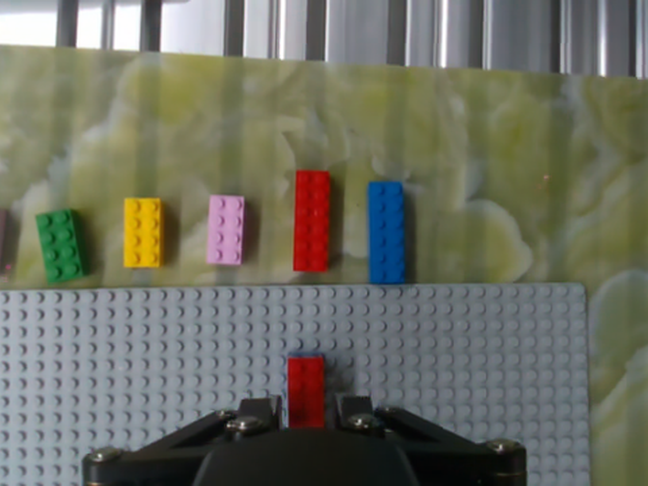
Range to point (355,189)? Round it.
The depth is 29 cm.

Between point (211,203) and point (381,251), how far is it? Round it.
8 cm or so.

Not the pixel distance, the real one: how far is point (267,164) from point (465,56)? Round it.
Close to 11 cm.

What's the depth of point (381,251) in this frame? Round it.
That's 28 cm.

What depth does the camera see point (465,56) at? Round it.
It's 29 cm away.

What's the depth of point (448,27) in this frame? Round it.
It's 29 cm away.

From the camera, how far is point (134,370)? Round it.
Around 28 cm.

